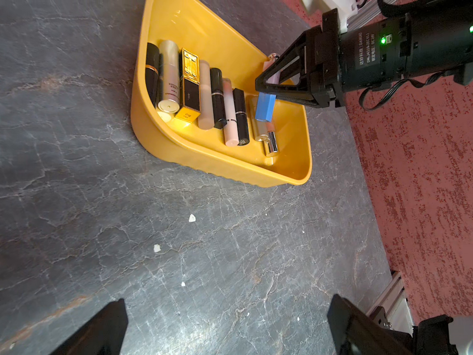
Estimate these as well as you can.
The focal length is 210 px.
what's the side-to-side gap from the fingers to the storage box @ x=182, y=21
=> 5.0 cm left
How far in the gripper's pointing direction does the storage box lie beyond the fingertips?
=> 23.1 cm
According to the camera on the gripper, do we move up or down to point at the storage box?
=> up
